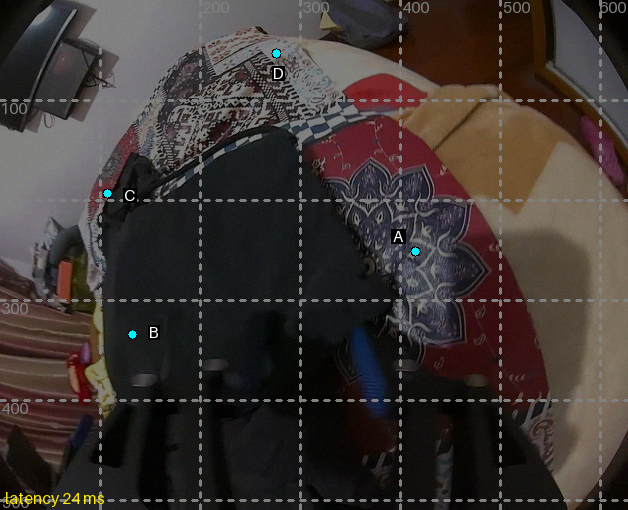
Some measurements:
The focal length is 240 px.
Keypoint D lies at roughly 255 mm from the camera.
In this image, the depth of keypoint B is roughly 156 mm.
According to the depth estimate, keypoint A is 119 mm from the camera.
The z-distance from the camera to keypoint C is 453 mm.
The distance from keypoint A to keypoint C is 687 mm.
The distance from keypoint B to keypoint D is 388 mm.
